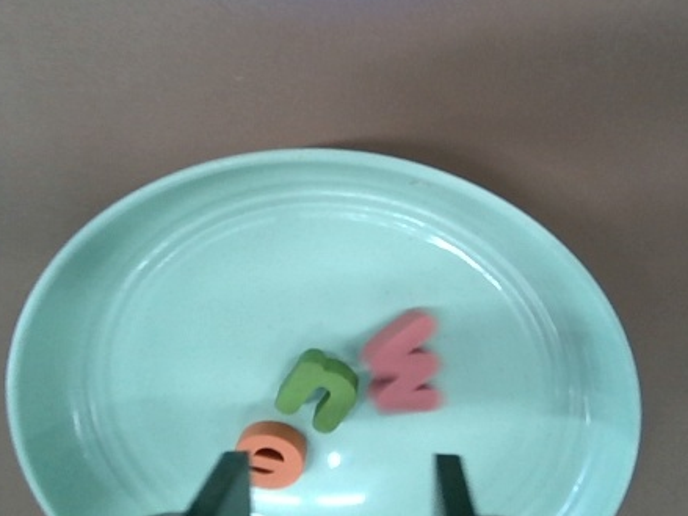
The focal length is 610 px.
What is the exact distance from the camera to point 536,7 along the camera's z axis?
0.160 meters

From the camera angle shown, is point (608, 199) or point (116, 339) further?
point (116, 339)

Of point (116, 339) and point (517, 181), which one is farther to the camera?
point (116, 339)

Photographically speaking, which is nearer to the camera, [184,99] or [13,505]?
[184,99]

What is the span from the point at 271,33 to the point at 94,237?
0.243ft

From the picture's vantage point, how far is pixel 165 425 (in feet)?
0.715

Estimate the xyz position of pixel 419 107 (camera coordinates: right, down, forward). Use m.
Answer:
(0.022, -0.043, 0.173)

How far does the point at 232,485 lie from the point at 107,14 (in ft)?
0.424

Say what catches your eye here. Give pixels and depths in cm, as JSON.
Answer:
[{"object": "green plate", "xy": [116, 297], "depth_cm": 19.6}]

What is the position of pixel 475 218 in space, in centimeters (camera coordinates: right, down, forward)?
(3.6, -1.1, 16.5)

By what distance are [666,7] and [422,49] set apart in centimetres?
6.6

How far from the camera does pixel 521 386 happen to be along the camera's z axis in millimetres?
198

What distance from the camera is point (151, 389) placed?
8.34 inches

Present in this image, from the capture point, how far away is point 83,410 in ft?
0.694

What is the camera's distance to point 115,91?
17.9 cm

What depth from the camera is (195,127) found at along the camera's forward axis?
181 millimetres

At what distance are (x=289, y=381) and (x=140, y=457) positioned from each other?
0.226 ft

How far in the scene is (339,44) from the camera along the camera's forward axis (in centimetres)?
16.8
